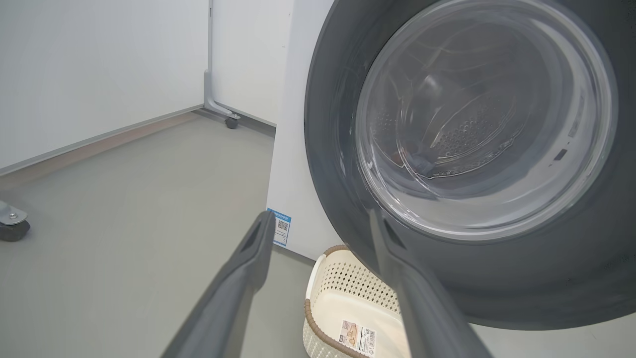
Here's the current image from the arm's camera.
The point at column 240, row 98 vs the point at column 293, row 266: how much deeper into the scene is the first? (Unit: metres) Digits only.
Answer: 0.53
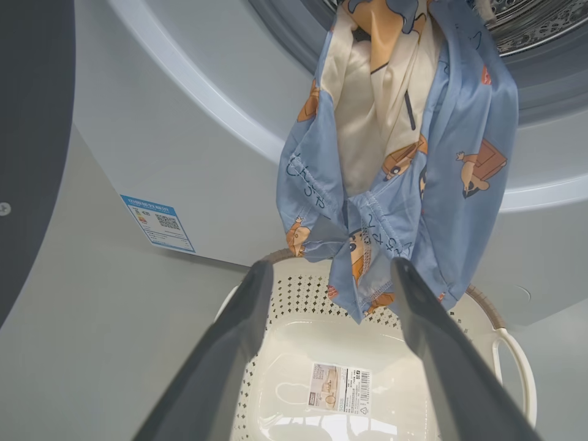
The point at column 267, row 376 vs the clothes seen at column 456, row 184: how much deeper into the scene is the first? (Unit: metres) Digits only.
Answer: 0.15
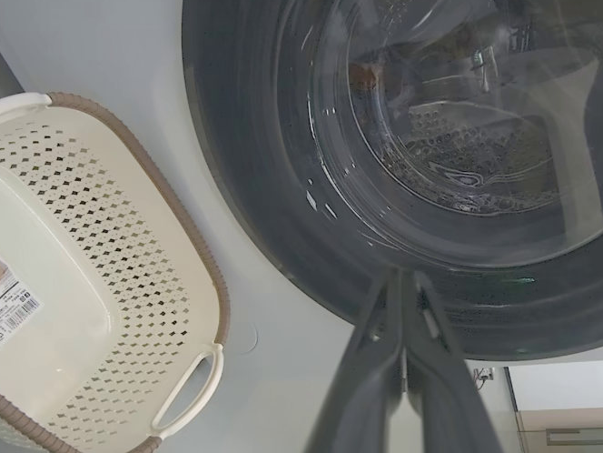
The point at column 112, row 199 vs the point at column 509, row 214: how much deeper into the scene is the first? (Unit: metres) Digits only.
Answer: 0.08
